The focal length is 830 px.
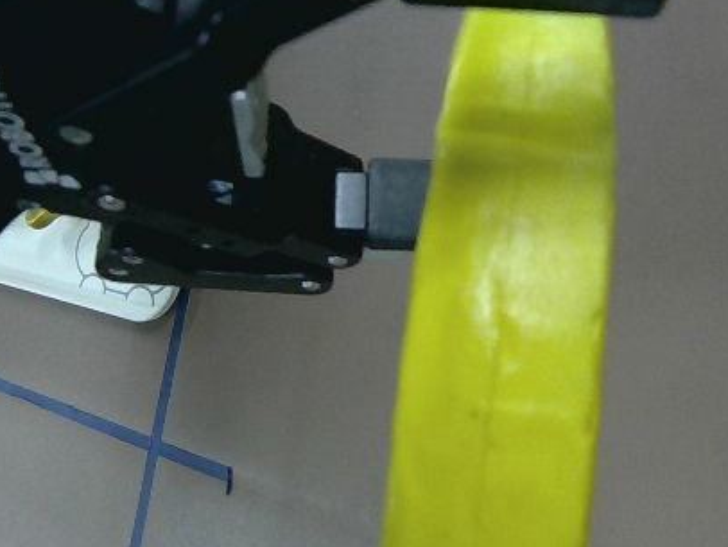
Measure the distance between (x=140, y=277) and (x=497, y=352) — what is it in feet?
0.41

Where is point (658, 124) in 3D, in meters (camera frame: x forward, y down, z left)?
(0.400, -0.073, -0.145)

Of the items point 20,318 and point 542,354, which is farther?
point 20,318

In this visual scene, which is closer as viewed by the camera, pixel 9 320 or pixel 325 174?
pixel 325 174

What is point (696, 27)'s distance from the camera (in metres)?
0.39

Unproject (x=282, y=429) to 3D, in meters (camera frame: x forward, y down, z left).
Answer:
(0.518, 0.096, 0.050)

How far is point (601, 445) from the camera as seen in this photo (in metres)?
0.40

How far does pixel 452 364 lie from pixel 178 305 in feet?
1.57

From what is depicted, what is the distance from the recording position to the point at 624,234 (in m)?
0.41

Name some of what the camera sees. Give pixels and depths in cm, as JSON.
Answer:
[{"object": "banana", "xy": [511, 379], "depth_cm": 12.4}]

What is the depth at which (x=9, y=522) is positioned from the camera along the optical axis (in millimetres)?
664

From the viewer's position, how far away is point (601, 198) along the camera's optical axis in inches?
5.12

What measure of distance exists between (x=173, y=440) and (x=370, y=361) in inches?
6.65

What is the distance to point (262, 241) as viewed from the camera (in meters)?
0.19

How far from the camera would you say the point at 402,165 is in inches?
8.29

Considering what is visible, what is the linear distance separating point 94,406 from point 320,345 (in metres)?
0.21

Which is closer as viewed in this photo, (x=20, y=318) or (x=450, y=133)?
(x=450, y=133)

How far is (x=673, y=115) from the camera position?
39.7 cm
